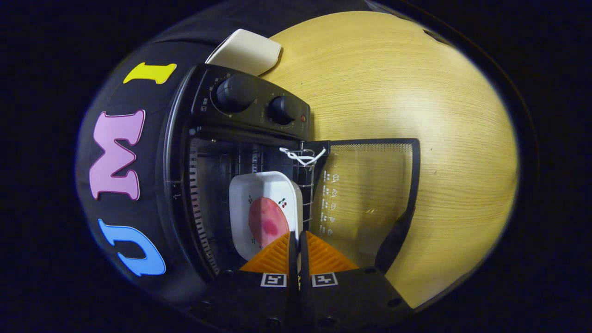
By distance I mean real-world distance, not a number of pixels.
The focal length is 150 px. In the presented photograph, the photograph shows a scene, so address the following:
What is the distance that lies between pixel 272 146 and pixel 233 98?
0.083 meters

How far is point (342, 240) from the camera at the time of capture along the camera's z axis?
21.6 centimetres

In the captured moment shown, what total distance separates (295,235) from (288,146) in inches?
4.67

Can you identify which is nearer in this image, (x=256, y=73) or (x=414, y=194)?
(x=414, y=194)

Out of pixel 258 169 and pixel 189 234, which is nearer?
pixel 189 234

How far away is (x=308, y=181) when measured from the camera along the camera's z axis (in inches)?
7.09

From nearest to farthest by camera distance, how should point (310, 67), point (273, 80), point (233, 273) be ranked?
point (233, 273) → point (310, 67) → point (273, 80)

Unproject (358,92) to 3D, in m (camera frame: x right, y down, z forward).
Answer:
(0.088, -0.139, 0.186)

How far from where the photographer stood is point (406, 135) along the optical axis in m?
0.156

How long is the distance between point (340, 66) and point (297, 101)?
12.7cm

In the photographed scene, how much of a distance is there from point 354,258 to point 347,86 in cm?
31.9

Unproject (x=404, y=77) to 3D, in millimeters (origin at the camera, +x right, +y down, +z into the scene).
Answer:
(151, -157, 134)

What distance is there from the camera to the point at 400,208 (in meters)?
0.164

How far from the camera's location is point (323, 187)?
0.758 feet

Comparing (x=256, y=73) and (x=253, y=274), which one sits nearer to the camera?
(x=253, y=274)

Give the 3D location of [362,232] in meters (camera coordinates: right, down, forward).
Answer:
(0.094, 0.103, 0.196)

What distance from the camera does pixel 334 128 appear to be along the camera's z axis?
21.7cm

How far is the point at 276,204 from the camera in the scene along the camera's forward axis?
177mm

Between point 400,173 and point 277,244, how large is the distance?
17.1 centimetres

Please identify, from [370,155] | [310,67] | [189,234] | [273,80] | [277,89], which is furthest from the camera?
[273,80]

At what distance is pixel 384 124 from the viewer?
17.2 centimetres

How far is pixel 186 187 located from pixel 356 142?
205 millimetres

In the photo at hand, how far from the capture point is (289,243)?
0.392ft
